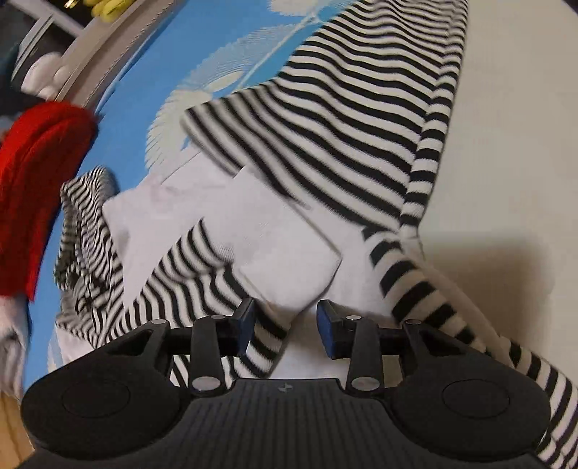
How far into the scene is point (176, 141), counting from the camera?
(1) 985 mm
(2) 297 mm
(3) 1795 mm
(4) 541 mm
2
How far into the scene is point (448, 67), counting from the camera?
(1) 156 mm
(2) 71 mm
1
How far into the scene is point (516, 189), counting from the camera?
(1) 250 mm
(2) 526 mm
(3) 119 mm
3
How far into the scene is point (302, 215), counting from the camera?
(1) 92 mm
(2) 181 mm
2
How far into the scene is point (417, 77), counting from the camera?
(1) 169 mm
(2) 105 mm
(3) 65 mm
1
